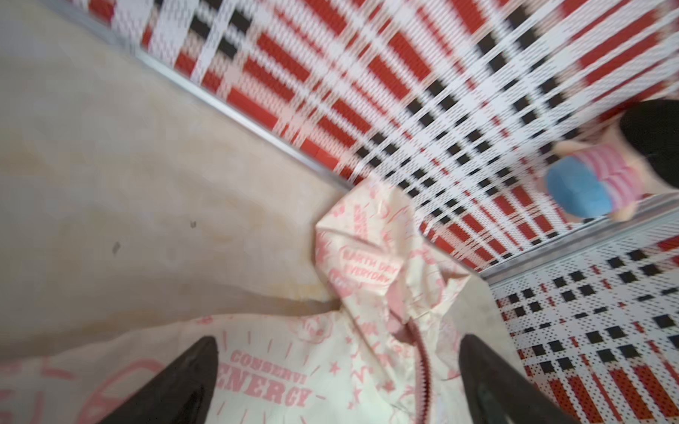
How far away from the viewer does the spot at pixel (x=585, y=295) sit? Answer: Around 54.4 centimeters.
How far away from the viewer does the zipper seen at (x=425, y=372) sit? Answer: Around 26.1 centimeters.
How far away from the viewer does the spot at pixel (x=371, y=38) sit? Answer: Around 28.8 centimeters.
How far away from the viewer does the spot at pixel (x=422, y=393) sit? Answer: Around 24.6 centimeters.
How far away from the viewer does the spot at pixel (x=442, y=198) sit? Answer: Around 50.2 centimeters.
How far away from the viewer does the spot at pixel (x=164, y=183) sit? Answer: Around 19.5 centimeters.
